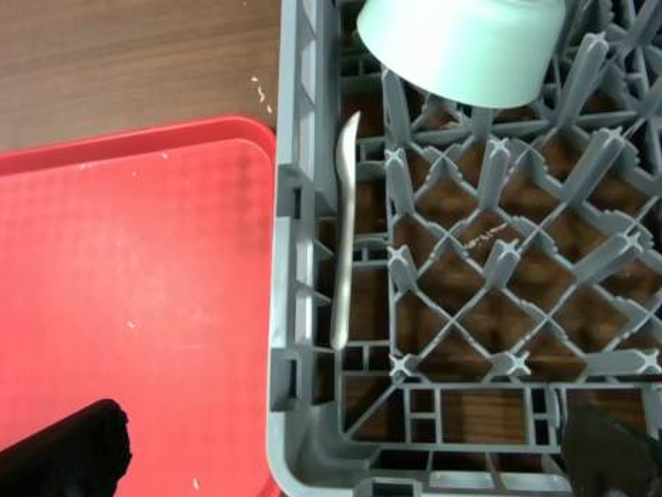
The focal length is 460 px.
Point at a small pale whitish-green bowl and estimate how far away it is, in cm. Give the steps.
Pixel: (467, 47)
Opposite edges: (375, 54), (551, 54)
Size in pixels = 551 − 375 = 176 px
Actual size ≈ 9.5 cm
Distance from the camera = focal length × actual size / size in pixels = 460 × 9.5 / 176 = 24.8 cm
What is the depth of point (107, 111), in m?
0.41
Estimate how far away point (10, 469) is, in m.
0.06
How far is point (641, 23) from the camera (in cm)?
28.8
